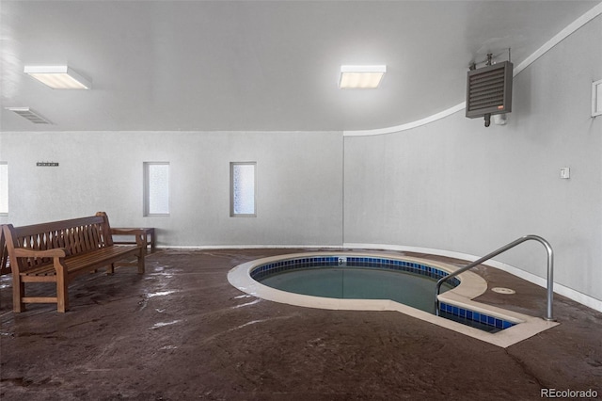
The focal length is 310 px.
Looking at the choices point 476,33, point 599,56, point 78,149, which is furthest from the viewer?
point 78,149

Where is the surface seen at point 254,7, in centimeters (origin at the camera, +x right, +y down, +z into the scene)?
(-47, -197, 316)

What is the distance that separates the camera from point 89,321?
2.70m

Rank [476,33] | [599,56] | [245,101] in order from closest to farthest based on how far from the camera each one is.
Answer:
1. [599,56]
2. [476,33]
3. [245,101]

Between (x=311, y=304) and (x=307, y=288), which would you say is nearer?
(x=311, y=304)

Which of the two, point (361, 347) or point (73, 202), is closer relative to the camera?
point (361, 347)

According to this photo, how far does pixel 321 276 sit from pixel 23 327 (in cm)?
371

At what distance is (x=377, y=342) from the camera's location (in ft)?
7.45

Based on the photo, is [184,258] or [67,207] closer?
[184,258]

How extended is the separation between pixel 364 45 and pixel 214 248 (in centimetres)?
479

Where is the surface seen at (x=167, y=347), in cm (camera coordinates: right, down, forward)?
(-95, 105, 221)

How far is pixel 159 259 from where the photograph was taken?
5.40m

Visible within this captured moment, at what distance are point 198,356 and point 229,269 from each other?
8.41ft

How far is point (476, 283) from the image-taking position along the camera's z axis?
3.67 m

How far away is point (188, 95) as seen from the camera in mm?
5215

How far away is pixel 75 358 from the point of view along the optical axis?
207 centimetres

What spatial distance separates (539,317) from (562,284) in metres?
0.89

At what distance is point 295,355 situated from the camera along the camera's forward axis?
209cm

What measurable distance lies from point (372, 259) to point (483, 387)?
4050 mm

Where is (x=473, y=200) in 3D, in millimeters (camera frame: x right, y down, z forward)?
(2747, -7, 4945)

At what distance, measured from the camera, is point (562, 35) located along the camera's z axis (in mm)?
3176

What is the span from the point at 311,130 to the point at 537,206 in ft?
13.6

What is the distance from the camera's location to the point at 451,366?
6.34 feet
